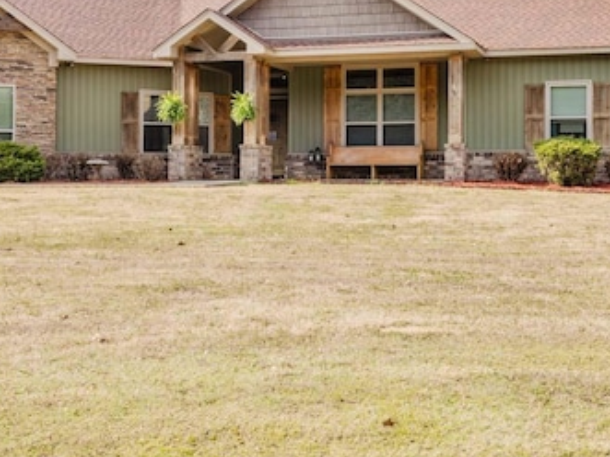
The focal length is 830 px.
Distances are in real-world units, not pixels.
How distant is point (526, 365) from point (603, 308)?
179 cm

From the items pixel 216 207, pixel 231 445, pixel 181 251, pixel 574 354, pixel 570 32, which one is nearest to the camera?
pixel 231 445

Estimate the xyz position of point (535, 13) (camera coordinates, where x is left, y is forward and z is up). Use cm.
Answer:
(-568, 2033, 529)

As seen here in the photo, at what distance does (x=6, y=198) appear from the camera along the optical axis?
45.1ft

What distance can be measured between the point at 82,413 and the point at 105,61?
17.8m

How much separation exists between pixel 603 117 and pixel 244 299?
14974 mm

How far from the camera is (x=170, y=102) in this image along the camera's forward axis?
18.5 m

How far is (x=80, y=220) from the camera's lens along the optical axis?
10854mm

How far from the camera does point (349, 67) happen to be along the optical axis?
20095 millimetres

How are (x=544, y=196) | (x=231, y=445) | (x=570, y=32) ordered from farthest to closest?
1. (x=570, y=32)
2. (x=544, y=196)
3. (x=231, y=445)

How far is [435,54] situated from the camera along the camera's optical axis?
18.4 meters

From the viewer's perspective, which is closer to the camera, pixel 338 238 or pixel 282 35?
pixel 338 238

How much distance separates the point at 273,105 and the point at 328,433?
19.7m

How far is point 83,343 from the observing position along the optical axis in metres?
5.04

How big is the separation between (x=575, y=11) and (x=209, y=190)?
35.1 feet

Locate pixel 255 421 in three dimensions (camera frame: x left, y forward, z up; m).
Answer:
(0.22, 3.75, -0.85)

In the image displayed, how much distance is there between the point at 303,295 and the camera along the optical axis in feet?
20.9

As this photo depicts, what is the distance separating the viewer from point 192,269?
7456 mm

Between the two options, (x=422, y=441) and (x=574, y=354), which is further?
(x=574, y=354)

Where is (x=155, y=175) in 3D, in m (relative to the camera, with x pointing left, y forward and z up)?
(3.64, 20.25, 1.29)

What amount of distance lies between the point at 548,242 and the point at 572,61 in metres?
11.1

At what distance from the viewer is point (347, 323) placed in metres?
5.52

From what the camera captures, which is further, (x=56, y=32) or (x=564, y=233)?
(x=56, y=32)
